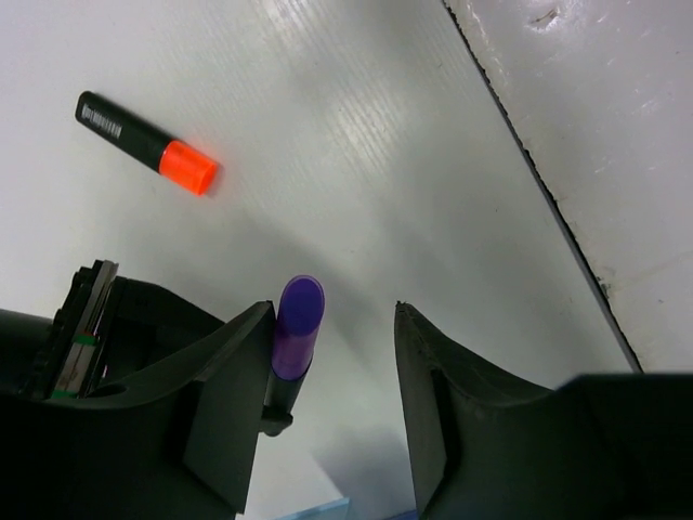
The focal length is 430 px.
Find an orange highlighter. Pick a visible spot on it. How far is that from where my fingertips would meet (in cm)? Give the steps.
Where the fingertips would meet: at (331, 313), depth ≈ 14.9 cm
Orange highlighter: at (177, 161), depth ≈ 28.5 cm
Ahead = object depth - fingertip depth = 28.5 - 14.9 = 13.6 cm
Right of the fingertips ≈ -11.0 cm
Down from the fingertips ≈ -8.5 cm
Straight-line distance = √(ahead² + right² + down²) = √(13.6² + (-11.0)² + (-8.5)²) = 19.4 cm
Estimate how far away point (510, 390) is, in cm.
7.2
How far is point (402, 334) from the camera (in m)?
0.136
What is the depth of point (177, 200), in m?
0.311
